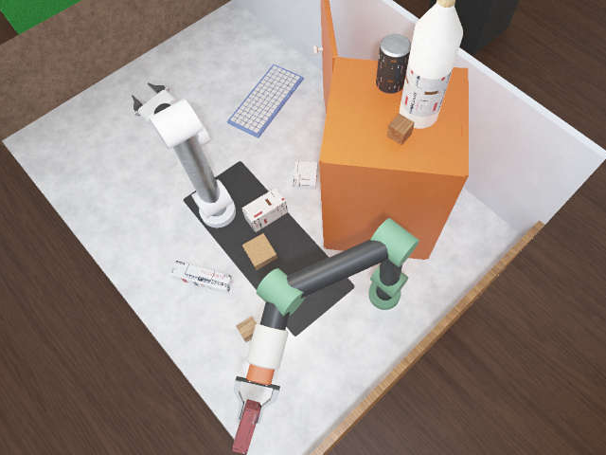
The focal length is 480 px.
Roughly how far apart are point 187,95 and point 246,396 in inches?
42.01

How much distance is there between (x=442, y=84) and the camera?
0.937m

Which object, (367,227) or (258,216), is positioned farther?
(258,216)

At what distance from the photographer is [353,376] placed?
51.15 inches

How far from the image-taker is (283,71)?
1.755 m

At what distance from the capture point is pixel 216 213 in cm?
147.6

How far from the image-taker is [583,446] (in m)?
1.830

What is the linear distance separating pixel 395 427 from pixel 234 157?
123.0 centimetres

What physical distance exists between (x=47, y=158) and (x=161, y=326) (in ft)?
2.416

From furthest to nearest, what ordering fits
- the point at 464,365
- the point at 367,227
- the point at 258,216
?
the point at 464,365, the point at 258,216, the point at 367,227

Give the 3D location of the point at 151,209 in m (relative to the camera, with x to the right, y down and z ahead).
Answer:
(-0.480, -0.059, 1.560)

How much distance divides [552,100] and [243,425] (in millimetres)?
2451

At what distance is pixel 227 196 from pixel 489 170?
2.528 ft

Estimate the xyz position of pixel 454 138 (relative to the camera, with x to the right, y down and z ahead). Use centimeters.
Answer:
(33.5, -19.5, 103.7)

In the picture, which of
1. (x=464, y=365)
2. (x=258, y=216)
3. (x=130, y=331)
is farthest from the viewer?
(x=130, y=331)

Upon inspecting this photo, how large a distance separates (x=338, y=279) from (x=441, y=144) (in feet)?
1.227

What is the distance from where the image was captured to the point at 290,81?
1.736 meters

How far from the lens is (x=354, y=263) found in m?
0.957

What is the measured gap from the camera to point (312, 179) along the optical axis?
1.540 metres

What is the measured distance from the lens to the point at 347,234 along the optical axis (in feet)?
4.418

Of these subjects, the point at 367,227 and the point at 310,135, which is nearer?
the point at 367,227

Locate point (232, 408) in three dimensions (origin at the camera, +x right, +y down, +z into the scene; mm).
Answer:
(-186, 479, 1286)

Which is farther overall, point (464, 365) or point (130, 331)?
point (130, 331)
